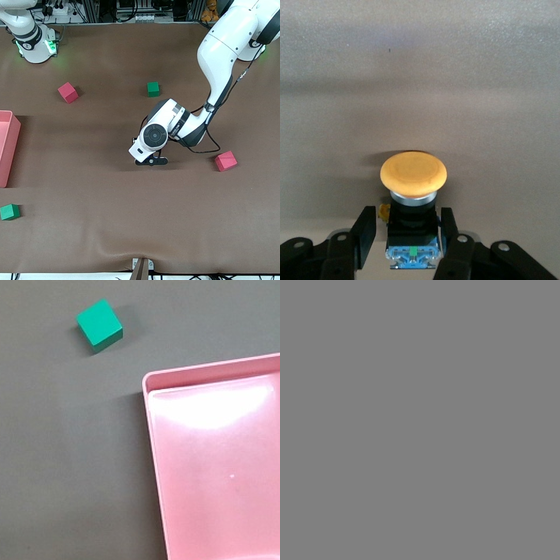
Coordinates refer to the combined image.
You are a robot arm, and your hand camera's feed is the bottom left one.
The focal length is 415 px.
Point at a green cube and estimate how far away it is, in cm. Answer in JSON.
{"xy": [99, 324], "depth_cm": 57.5}
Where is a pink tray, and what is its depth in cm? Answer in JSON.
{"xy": [233, 484], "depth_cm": 62.9}
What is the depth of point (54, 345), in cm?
62.1
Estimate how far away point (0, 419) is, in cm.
63.0
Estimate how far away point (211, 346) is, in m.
0.617
